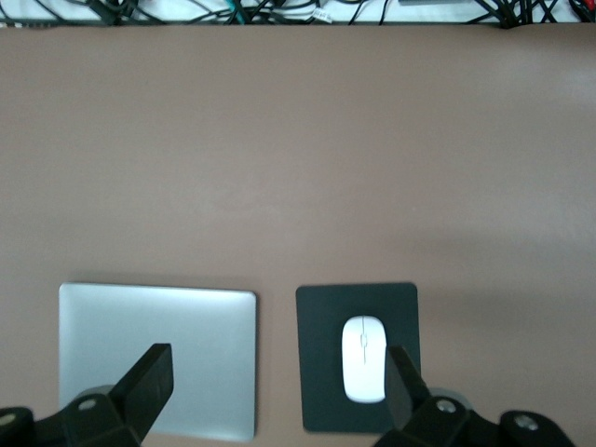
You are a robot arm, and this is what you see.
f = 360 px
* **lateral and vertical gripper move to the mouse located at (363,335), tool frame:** right by 9 cm, then down by 10 cm
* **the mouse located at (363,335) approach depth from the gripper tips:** 30 cm
